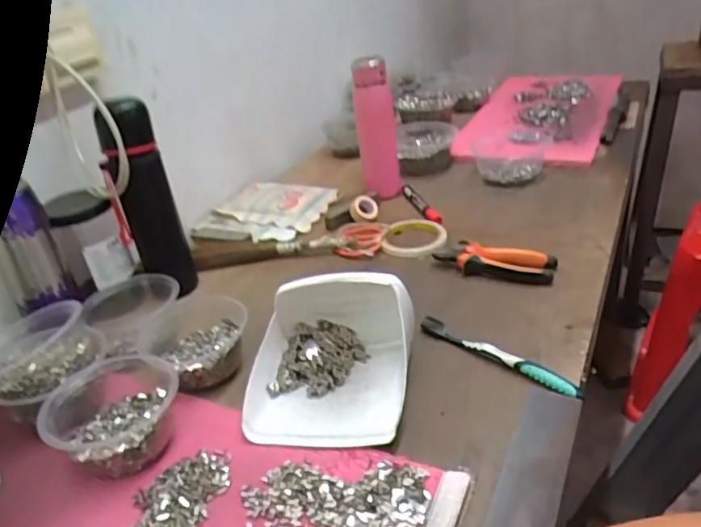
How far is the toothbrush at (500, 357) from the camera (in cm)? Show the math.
Opposite edges: (422, 321), (581, 394)
Physical span across the view ≈ 17.8 cm
Span in the image = √((581 − 422)² + (394 − 321)²) = 175 px
Focal length ≈ 580 px
Distance = focal length × physical span / span in the image = 580 × 17.8 / 175 = 59.0 cm
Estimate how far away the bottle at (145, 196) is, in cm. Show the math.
Opposite edges: (120, 97), (180, 296)
Physical span across the view ≈ 25.8 cm
Span in the image = √((180 − 120)² + (296 − 97)²) = 208 px
Distance = focal length × physical span / span in the image = 580 × 25.8 / 208 = 71.9 cm
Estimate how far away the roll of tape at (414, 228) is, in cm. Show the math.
Opposite edges: (381, 238), (447, 238)
Physical span across the view ≈ 9.6 cm
Span in the image = 447 − 381 = 66 px
Distance = focal length × physical span / span in the image = 580 × 9.6 / 66 = 84.4 cm
